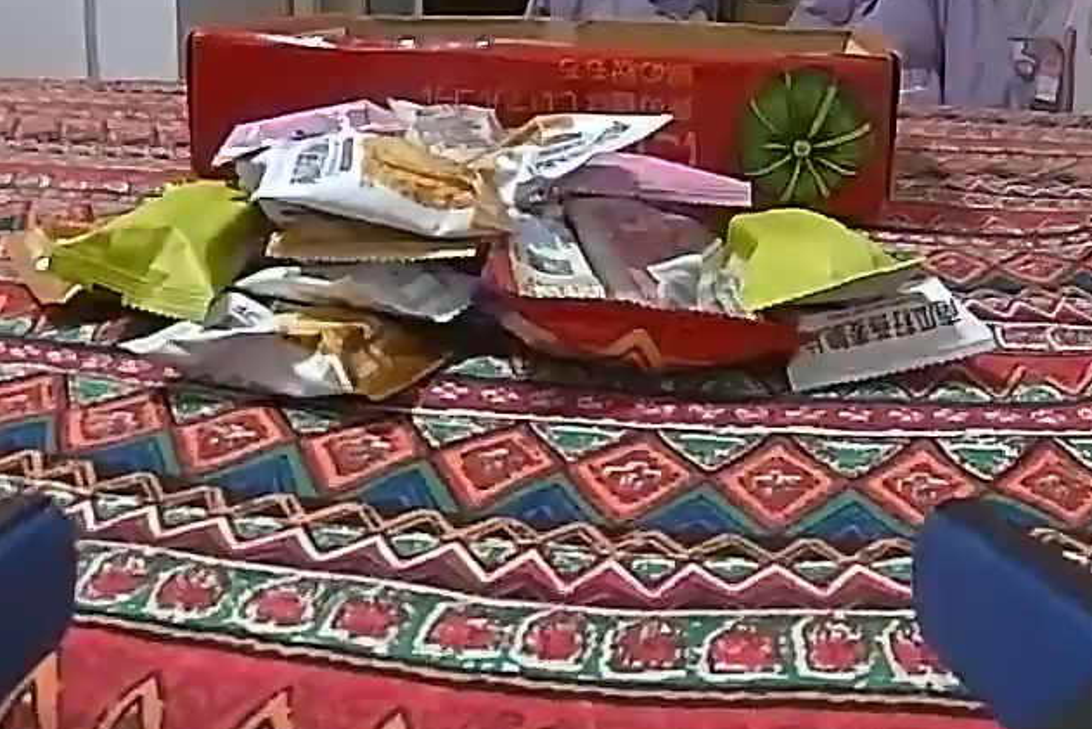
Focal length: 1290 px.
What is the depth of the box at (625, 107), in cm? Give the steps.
Physical size ≈ 32.2 cm
Edges: (186, 75), (893, 127)
Size in pixels = √((893 − 186)² + (127 − 75)²) = 709 px
Distance = focal length × physical size / size in pixels = 1290 × 32.2 / 709 = 58.6 cm
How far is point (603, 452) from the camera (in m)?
0.33
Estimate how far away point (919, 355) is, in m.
0.37
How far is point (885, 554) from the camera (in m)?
0.27
